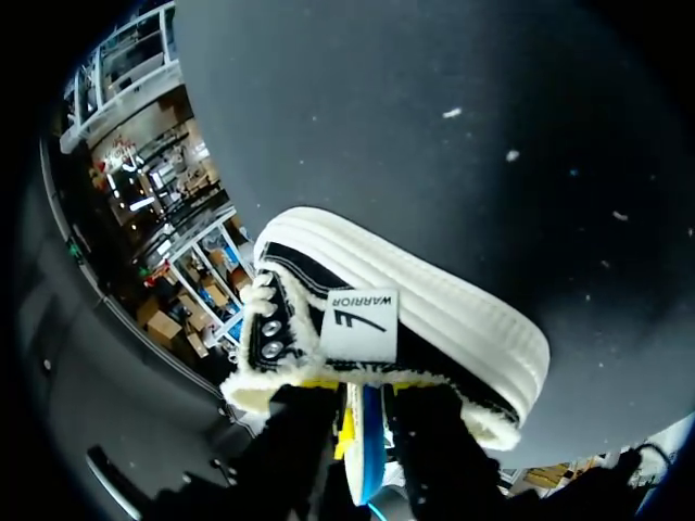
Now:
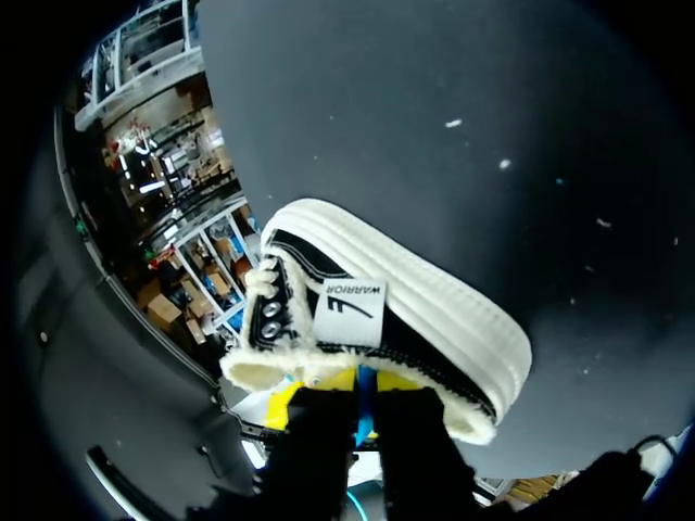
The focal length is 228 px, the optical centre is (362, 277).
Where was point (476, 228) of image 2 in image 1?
[488, 229]
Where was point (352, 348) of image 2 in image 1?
[367, 365]
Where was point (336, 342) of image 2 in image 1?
[347, 359]
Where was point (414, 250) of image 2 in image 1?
[419, 254]
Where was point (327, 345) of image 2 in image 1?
[338, 362]
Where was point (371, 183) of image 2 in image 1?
[369, 186]
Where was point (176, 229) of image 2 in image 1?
[169, 244]
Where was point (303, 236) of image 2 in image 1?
[298, 247]
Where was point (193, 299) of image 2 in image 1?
[192, 312]
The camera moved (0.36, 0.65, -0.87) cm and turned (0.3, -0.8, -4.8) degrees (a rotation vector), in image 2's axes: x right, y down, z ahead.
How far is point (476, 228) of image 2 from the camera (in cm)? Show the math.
Same point in image 1: (488, 229)
Lens distortion: too large to triangulate
Depth by eye ≈ 8.6 cm
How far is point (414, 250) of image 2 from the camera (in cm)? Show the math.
Same point in image 1: (419, 254)
Lens distortion: small
Corrected for the turn = (419, 254) rotated by (-0.3, 0.8, 4.8) degrees = (424, 260)
Shift in x = 424 - 414 = 10 px
Pixels from centre = 424 - 362 = 62 px
Depth = (focal length * move right - pixels from centre * move ahead) / shift = (228 * 0.36 - 62 * (-0.87)) / 10 = (82.08 - (-53.94)) / 10 = 136.02 / 10 = 13.6 cm
